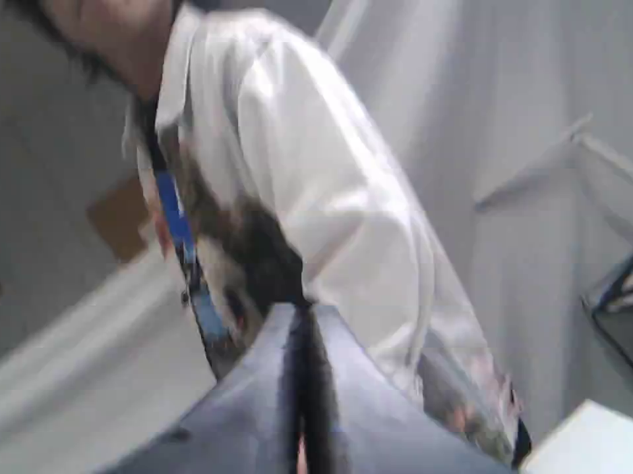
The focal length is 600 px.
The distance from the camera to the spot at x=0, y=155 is 2663 mm.
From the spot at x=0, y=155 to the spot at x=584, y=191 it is 2473 mm.
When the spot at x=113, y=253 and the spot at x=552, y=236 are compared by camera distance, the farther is the spot at x=113, y=253.
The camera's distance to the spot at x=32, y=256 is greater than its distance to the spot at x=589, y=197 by 1512 mm.
